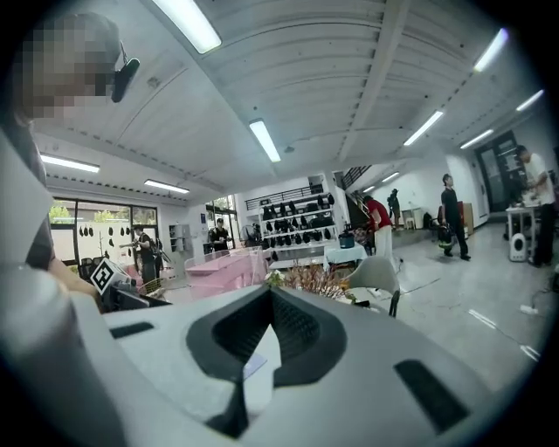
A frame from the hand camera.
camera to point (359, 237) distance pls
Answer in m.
2.89 m
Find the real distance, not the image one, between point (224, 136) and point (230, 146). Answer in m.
0.30 m
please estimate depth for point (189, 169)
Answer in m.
2.65 m
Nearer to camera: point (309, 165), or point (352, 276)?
Point (352, 276)
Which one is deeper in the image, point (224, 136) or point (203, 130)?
Point (224, 136)
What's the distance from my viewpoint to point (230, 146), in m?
2.23 m
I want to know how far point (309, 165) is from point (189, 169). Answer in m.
3.18 m
